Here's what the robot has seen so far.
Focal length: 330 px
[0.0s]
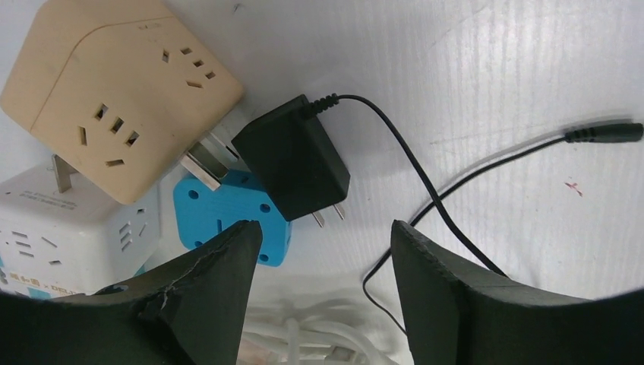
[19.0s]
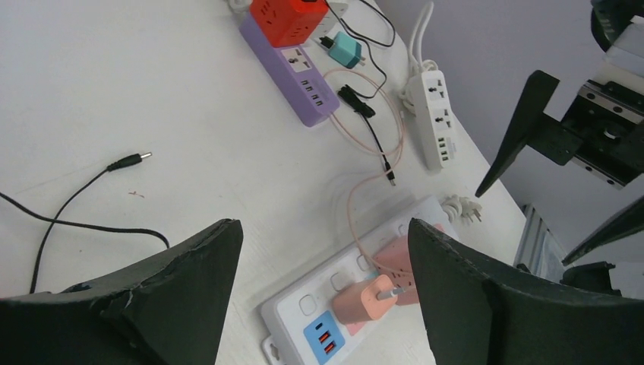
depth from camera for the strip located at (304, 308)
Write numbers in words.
Twenty-nine centimetres.
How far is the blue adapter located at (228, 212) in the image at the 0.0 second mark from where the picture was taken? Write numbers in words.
Eighteen centimetres.
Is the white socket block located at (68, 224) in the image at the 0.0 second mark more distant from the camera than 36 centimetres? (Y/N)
N.
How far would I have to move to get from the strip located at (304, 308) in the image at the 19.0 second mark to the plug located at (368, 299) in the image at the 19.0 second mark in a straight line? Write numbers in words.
Six centimetres.
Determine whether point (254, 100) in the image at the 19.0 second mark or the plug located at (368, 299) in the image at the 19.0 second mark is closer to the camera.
The plug located at (368, 299) in the image at the 19.0 second mark.
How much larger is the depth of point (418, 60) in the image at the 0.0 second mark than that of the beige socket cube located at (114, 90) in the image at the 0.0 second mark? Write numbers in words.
Three centimetres.
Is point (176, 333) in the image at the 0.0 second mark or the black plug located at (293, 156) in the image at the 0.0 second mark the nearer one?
Point (176, 333) in the image at the 0.0 second mark.
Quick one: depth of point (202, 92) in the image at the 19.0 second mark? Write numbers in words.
Thirty-eight centimetres.
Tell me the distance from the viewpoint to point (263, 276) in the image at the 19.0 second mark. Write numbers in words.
Thirty-two centimetres.
